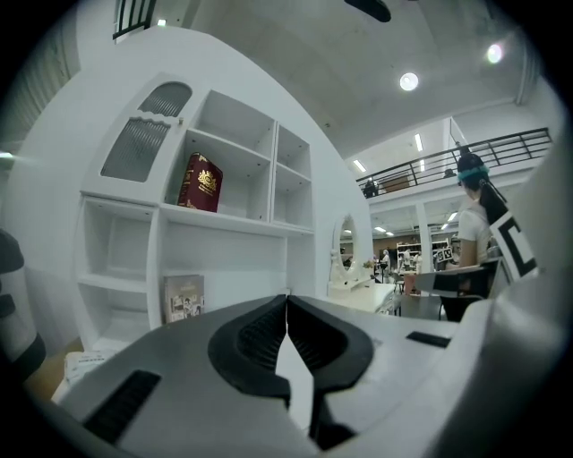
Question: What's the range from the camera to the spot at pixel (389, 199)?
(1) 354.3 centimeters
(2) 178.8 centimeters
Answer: 1

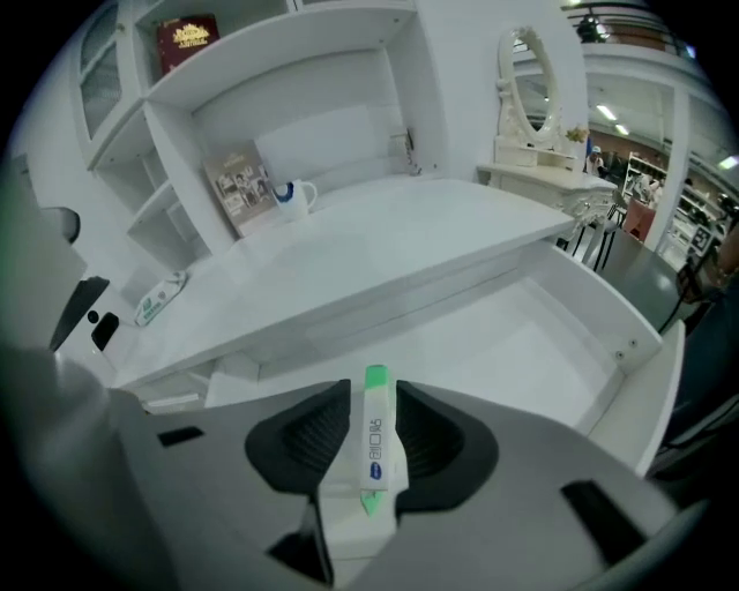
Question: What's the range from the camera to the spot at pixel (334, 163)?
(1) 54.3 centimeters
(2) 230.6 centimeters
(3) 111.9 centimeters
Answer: 1

